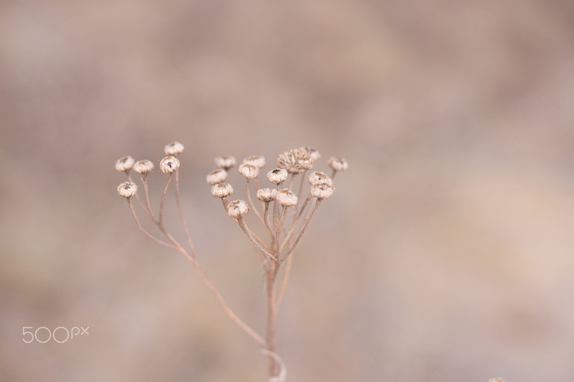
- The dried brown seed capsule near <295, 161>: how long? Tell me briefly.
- Looks like 1.2 cm.
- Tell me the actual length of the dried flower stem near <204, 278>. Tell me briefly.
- Somewhere around 7.3 cm.
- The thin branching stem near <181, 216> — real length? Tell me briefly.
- 3.1 cm or so.
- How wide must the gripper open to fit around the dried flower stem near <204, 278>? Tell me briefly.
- 0.2 cm wide.
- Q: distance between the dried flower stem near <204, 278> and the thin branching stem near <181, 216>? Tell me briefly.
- Just about 2.5 cm.
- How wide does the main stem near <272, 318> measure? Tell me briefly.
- Approximately 0.3 cm.
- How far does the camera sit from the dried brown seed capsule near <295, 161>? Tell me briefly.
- I'd estimate 13.3 cm.
